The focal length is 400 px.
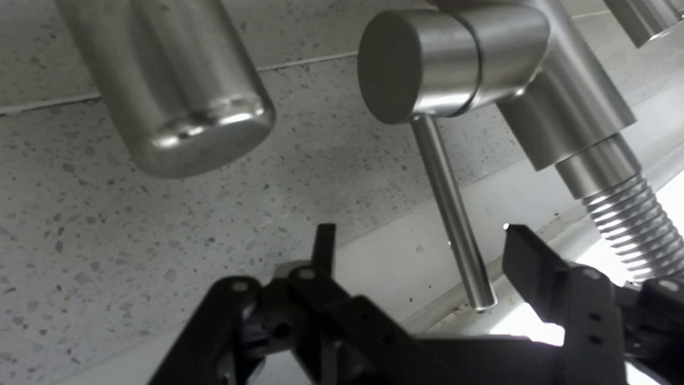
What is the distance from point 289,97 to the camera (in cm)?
21.0

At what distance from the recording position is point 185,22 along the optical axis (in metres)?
0.105

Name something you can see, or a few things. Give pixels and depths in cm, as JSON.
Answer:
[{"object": "metal cylinder", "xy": [173, 88], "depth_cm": 10.2}]

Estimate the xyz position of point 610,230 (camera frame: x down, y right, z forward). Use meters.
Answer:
(0.018, 0.123, 0.182)

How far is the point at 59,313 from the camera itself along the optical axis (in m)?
0.140

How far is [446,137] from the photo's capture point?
0.253m

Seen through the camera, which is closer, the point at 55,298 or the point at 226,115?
the point at 226,115

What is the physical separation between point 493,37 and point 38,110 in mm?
183

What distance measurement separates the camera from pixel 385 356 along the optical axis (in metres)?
0.078

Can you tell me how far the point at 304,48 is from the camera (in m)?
0.213

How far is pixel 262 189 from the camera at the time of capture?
0.187m

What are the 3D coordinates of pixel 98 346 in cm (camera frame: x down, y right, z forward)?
(5.4, -8.6, 14.1)

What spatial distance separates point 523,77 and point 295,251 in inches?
5.06

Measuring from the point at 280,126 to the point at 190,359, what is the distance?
0.447 ft

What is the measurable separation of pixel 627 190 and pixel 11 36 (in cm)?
24.0

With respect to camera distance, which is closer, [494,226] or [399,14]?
[399,14]

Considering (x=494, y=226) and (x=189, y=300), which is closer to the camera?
(x=189, y=300)

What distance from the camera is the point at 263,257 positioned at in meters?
0.177
